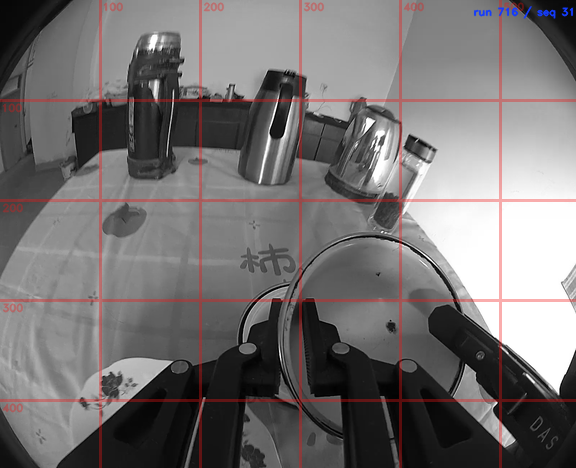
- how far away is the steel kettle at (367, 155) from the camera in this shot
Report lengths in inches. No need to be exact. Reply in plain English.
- Along the camera's viewing axis, the steel kettle at (367, 155) is 19 inches out.
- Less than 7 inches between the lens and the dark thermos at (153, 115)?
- No.
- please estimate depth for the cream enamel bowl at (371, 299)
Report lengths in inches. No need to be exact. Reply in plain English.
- Relative to the camera, the cream enamel bowl at (371, 299) sits at a depth of 5 inches.
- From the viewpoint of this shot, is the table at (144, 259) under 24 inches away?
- Yes.
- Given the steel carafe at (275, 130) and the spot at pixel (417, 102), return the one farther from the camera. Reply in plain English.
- Comparing how far the steel carafe at (275, 130) and the spot at pixel (417, 102) are from the camera, the farther is the spot at pixel (417, 102).
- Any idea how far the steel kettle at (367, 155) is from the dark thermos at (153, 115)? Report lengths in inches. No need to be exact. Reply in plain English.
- The 3D distance between the steel kettle at (367, 155) and the dark thermos at (153, 115) comes to 19 inches.
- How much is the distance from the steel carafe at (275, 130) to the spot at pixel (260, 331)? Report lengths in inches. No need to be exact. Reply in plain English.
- The actual distance between the steel carafe at (275, 130) and the spot at pixel (260, 331) is close to 15 inches.
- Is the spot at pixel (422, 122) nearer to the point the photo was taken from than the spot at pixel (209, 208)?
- No.
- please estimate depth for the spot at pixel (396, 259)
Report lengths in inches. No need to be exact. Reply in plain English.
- In camera coordinates, the spot at pixel (396, 259) has a depth of 5 inches.
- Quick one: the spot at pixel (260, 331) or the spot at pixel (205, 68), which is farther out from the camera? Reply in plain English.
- Comparing the spot at pixel (205, 68) with the spot at pixel (260, 331), the object at greater depth is the spot at pixel (205, 68).
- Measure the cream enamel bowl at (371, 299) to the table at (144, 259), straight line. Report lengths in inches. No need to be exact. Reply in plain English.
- As the crow flies, the cream enamel bowl at (371, 299) to the table at (144, 259) is 11 inches.
